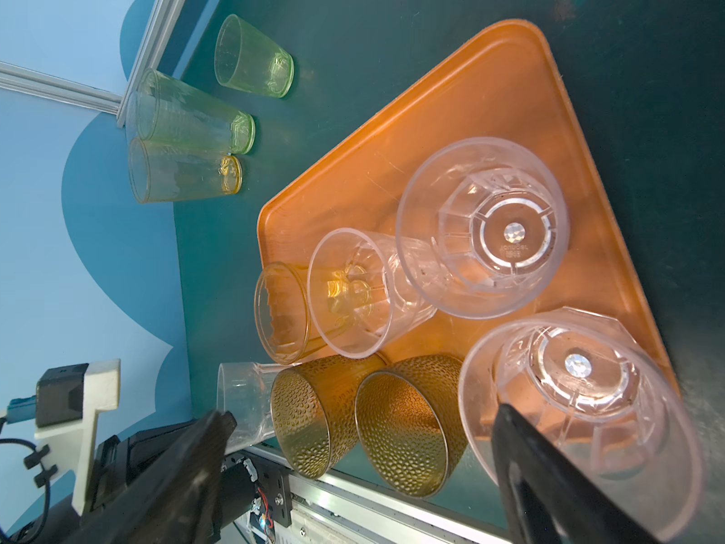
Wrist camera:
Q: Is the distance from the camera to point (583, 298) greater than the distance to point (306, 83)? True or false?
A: false
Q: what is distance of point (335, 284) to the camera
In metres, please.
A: 0.254 metres
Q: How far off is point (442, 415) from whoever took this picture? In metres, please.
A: 0.186 metres
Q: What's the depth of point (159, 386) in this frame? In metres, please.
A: 0.683 metres
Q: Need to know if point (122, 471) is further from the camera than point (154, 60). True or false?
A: false
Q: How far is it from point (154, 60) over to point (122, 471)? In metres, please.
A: 0.674 metres
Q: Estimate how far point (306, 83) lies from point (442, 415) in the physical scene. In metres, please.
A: 0.375 metres
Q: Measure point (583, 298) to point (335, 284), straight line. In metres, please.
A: 0.171 metres
